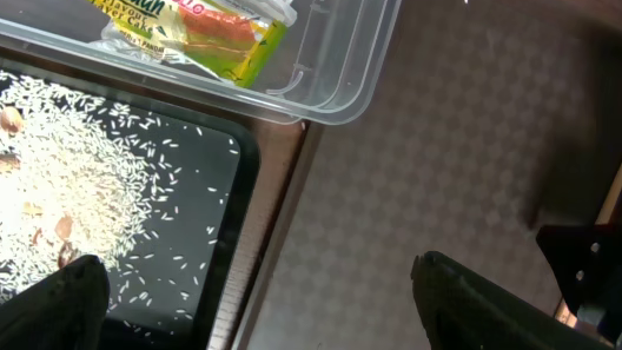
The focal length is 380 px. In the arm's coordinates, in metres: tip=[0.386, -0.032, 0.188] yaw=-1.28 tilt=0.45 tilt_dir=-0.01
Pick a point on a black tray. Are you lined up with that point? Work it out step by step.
Black tray: pixel (222, 169)
Going straight down, the gripper lands at: (219, 176)
Gap right in the image ≈ 0.002 m
Gap up in the image ≈ 0.006 m
Image right, in the arm's axes = (cos(yaw), sin(yaw)) = (cos(-1.28), sin(-1.28)) = (0.287, -0.958)
Image up, in the arm's axes = (-sin(yaw), cos(yaw)) = (0.958, 0.287)
Move = gap right * image right + gap up * image up = 0.002 * (0.287, -0.958) + 0.006 * (0.958, 0.287) = (0.006, 0.000) m
New position = tip + move = (0.386, -0.032) + (0.006, 0.000) = (0.392, -0.032) m
Length of the move = sqrt(0.006^2 + 0.000^2) = 0.006 m
Lined up (within 0.02 m)? 0.006 < 0.02, so yes
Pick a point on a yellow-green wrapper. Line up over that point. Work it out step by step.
Yellow-green wrapper: pixel (174, 15)
Going straight down, the gripper lands at: (219, 176)
Gap right in the image ≈ -0.031 m
Gap up in the image ≈ 0.109 m
Image right, in the arm's axes = (cos(yaw), sin(yaw)) = (cos(-1.28), sin(-1.28)) = (0.287, -0.958)
Image up, in the arm's axes = (-sin(yaw), cos(yaw)) = (0.958, 0.287)
Move = gap right * image right + gap up * image up = -0.031 * (0.287, -0.958) + 0.109 * (0.958, 0.287) = (0.096, 0.061) m
New position = tip + move = (0.386, -0.032) + (0.096, 0.061) = (0.482, 0.029) m
Length of the move = sqrt(0.096^2 + 0.061^2) = 0.114 m
Already lined up (within 0.02 m)? 0.114 >= 0.02, so no
